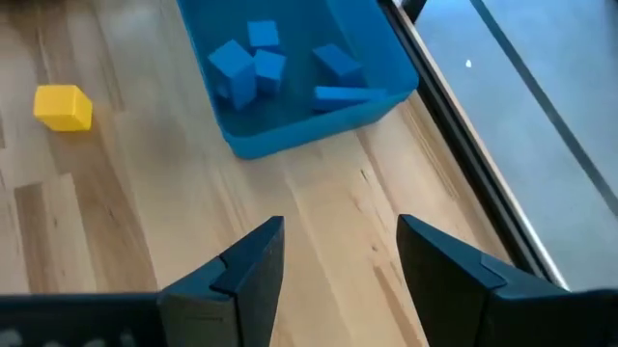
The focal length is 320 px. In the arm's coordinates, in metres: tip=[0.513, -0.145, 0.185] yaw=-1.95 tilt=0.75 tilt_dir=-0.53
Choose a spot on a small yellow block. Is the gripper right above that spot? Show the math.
Small yellow block: at (63, 106)
Going straight down, the gripper lands at: (296, 271)
Gap right in the picture: about -0.206 m
Gap up in the picture: about 0.127 m
Picture right, in the arm's axes = (cos(yaw), sin(yaw)) = (cos(-1.95), sin(-1.95)) = (-0.370, -0.929)
Picture up, in the arm's axes = (-sin(yaw), cos(yaw)) = (0.929, -0.370)
Move = gap right * picture right + gap up * picture up = -0.206 * (-0.370, -0.929) + 0.127 * (0.929, -0.370) = (0.194, 0.144) m
Target = tip + move = (0.513, -0.145) + (0.194, 0.144) = (0.707, -0.001) m
Length of the move = sqrt(0.194^2 + 0.144^2) = 0.242 m
Lined up (within 0.02 m)? 0.242 >= 0.02, so no
